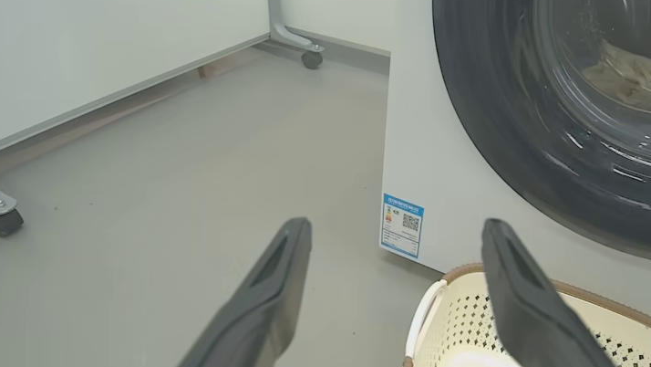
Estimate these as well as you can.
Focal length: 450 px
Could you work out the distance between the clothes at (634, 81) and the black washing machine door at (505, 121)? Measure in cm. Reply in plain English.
My estimate is 17.1 centimeters.
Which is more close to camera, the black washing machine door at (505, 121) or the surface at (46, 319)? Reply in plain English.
The black washing machine door at (505, 121) is nearer the lens.
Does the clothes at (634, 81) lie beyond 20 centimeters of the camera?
yes
